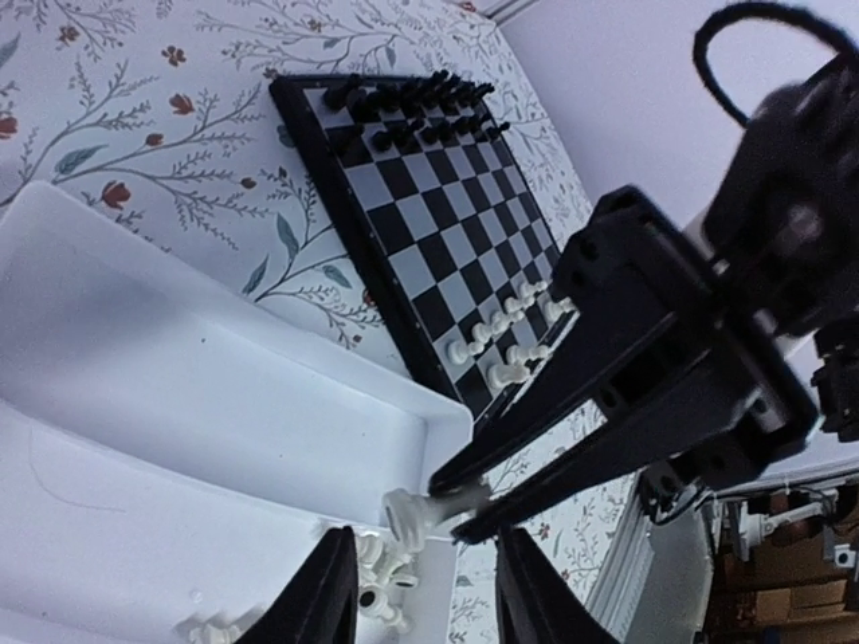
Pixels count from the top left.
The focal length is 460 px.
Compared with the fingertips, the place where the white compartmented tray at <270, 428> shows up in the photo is higher.
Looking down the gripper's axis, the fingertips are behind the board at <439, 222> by 27.7 cm.
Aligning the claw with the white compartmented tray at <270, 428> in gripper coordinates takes 7.9 cm to the left and 5.7 cm down.
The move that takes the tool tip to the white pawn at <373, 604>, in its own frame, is 2.8 cm to the left, 14.1 cm down and 6.0 cm forward.
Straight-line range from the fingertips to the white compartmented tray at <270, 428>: 14.5 cm.
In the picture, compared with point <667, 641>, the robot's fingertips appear higher.
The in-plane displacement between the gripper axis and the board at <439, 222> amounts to 0.9 cm to the right and 0.4 cm up.
